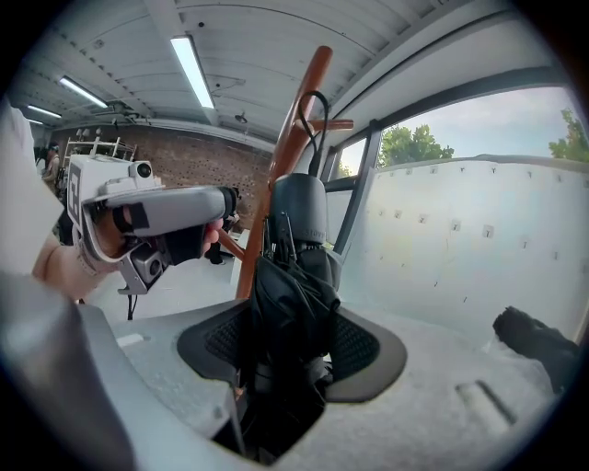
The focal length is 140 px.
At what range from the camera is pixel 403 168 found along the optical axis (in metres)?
0.833

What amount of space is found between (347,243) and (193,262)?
2.785 m

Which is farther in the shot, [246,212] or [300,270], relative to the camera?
[246,212]

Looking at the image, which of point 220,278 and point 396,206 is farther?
point 220,278

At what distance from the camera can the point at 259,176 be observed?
2.898 metres

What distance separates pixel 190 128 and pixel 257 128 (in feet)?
4.472

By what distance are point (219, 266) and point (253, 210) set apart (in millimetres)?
1403

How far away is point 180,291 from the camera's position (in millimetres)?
1669

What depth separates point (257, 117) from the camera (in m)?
2.038

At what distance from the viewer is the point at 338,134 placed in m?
1.581

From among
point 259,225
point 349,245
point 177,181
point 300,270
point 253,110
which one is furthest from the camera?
point 177,181

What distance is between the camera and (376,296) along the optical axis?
2.747ft

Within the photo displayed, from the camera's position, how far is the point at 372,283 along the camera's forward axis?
0.910 meters

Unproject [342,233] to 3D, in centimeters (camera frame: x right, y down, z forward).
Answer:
(46.6, 0.8, 124.0)

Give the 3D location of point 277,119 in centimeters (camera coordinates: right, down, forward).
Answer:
(-25.6, -195.4, 199.9)

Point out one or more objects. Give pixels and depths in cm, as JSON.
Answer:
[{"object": "folded black umbrella", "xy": [292, 267], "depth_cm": 7.4}, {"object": "brick wall", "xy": [212, 175], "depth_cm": 263.1}]

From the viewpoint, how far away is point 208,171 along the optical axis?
8.514 ft

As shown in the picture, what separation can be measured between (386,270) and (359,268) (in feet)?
0.889
